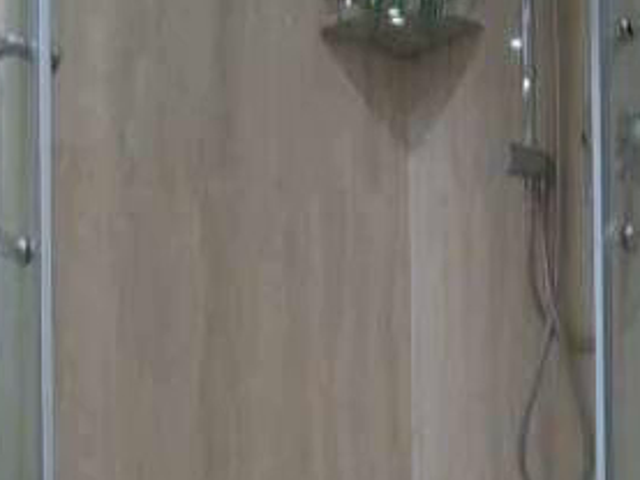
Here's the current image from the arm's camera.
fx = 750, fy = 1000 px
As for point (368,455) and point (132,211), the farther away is point (368,455).
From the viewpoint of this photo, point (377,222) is 1.54 m away.
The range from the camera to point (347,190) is 1.51 m.
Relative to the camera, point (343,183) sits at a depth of 1.51 m.
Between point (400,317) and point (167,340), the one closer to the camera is point (167,340).
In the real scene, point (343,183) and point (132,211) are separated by 0.41 m, point to point.
